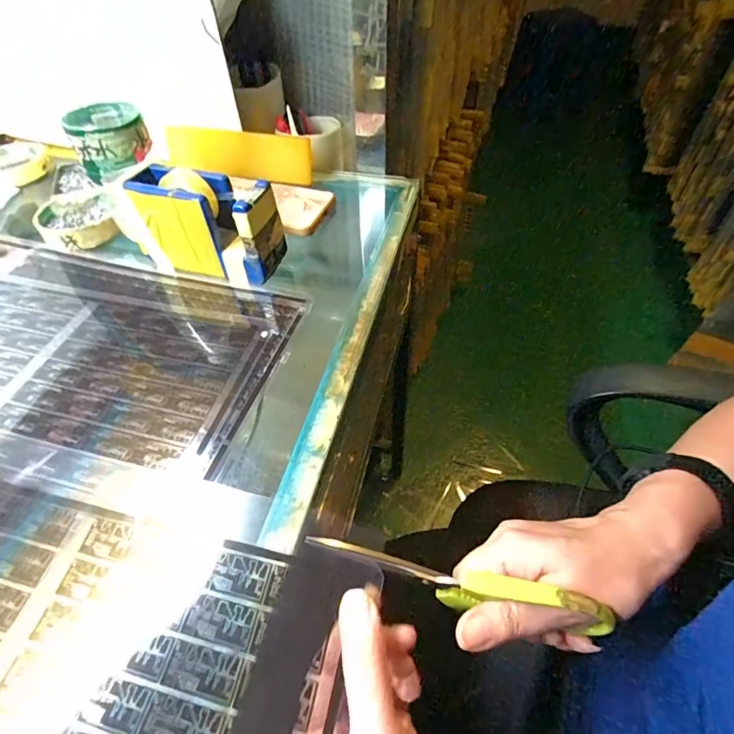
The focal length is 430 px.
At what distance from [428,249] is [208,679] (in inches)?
37.75

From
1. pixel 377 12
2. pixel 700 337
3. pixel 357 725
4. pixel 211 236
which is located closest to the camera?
pixel 357 725

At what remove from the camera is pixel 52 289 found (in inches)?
15.54

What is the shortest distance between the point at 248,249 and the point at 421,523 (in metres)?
0.857

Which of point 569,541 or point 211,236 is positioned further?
point 211,236

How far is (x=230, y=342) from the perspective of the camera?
342 millimetres

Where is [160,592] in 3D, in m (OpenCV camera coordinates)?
(-0.109, 0.119, 0.225)

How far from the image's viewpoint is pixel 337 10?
0.485 m

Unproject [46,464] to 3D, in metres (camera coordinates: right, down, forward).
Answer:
(-0.209, 0.064, 0.280)

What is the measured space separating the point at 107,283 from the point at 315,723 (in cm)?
38.3

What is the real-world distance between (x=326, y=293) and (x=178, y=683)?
0.525 meters

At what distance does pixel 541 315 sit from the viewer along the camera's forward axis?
63.90 inches

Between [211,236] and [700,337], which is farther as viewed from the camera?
[700,337]

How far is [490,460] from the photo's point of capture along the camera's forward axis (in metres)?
1.140

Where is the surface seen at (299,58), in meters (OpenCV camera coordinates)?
(-0.087, -0.396, 0.549)

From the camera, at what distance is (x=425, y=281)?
1026 mm

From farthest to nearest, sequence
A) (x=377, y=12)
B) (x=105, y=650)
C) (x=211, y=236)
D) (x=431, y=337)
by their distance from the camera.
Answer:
(x=431, y=337) > (x=377, y=12) > (x=211, y=236) > (x=105, y=650)

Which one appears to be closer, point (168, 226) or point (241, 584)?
point (241, 584)

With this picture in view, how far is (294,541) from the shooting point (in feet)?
0.830

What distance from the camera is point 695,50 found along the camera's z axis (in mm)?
1271

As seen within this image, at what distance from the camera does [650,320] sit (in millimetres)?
1482

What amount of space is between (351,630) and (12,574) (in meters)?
0.192

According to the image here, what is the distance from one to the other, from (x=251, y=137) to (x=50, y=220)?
9.41 inches
